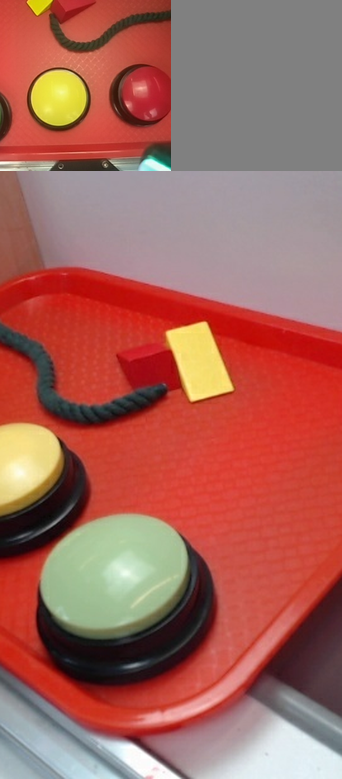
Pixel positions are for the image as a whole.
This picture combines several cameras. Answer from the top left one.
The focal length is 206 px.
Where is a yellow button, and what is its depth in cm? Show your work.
Location: (58, 97)
Endpoints: (37, 77), (80, 120)
Span in the image = √((80 - 37)² + (120 - 77)²) = 61 px
Real span ≈ 7.8 cm
Depth = focal length · real span / span in the image = 206 · 7.8 / 61 = 26.3 cm
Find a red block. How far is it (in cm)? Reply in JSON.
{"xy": [72, 4], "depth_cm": 29.1}
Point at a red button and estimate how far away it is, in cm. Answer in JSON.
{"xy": [147, 92], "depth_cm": 26.4}
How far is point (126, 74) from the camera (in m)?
0.274
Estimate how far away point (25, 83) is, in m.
0.298
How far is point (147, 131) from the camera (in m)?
0.293
